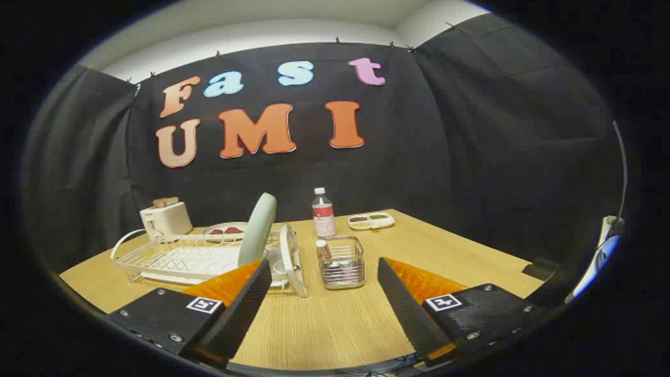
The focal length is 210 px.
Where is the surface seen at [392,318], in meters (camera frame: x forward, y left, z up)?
(0.232, -0.085, -0.205)

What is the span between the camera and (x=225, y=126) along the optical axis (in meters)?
0.81

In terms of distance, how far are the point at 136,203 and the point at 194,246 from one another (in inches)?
25.25

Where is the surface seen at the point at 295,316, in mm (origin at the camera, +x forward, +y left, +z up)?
(248, 52, -213)

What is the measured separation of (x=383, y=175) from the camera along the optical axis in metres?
0.93

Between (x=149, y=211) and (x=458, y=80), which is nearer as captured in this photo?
(x=149, y=211)

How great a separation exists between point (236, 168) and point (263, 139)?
0.19m

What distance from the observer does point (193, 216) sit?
2.665 ft

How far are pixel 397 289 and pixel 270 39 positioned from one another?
1313 millimetres

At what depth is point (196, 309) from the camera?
0.189ft

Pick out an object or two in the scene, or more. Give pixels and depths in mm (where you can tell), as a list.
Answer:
- small plate (224, 228): 726 mm
- white wire rack (183, 259)
- divided tray (371, 221): 703 mm

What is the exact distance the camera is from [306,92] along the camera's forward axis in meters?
0.86

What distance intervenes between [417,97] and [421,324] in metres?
1.09

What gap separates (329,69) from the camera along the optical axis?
0.87 metres

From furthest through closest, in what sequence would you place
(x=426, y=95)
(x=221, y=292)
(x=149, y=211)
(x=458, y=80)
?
1. (x=426, y=95)
2. (x=458, y=80)
3. (x=149, y=211)
4. (x=221, y=292)

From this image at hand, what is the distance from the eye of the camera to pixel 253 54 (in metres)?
0.81

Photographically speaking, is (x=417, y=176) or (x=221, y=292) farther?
(x=417, y=176)

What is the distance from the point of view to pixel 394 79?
913 mm
